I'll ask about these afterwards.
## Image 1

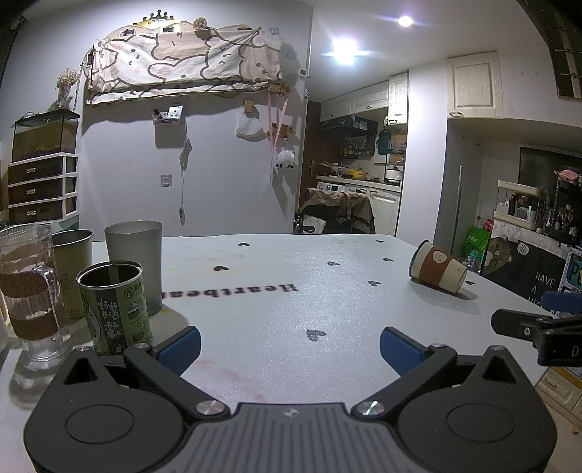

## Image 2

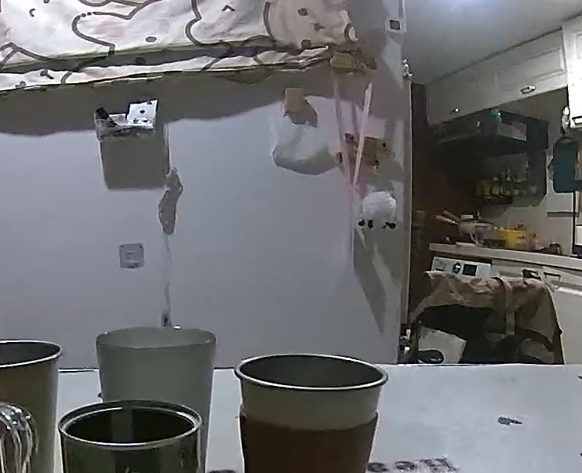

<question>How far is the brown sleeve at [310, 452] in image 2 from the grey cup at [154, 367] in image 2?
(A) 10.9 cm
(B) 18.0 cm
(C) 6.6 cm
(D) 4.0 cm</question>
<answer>A</answer>
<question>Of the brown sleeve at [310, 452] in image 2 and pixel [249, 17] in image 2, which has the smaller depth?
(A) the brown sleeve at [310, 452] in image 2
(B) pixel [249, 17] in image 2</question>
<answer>A</answer>
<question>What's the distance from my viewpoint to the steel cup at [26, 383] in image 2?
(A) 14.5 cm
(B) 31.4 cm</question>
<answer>B</answer>
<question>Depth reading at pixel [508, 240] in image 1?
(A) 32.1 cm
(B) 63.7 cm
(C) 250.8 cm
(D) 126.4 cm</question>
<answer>D</answer>
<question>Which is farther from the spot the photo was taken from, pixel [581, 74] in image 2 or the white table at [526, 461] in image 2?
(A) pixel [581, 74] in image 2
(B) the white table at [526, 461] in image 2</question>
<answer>A</answer>
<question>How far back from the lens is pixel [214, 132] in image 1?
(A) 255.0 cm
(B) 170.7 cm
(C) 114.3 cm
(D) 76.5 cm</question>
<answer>C</answer>
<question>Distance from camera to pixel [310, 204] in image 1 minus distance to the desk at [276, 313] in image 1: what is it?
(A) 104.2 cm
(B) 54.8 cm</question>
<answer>A</answer>
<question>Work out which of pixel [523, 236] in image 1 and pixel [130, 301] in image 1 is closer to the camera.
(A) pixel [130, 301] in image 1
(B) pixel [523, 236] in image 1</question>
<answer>A</answer>
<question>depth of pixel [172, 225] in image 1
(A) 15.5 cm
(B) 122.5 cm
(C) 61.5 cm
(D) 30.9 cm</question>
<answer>B</answer>
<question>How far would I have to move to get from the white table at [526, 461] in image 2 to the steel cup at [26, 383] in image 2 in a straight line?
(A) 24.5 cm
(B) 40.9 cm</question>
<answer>B</answer>
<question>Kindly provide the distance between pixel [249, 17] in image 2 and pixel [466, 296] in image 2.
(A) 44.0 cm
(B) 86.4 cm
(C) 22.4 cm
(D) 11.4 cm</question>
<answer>B</answer>
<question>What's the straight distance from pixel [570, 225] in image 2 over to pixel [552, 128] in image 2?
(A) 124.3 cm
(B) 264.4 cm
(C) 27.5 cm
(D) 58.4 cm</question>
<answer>D</answer>
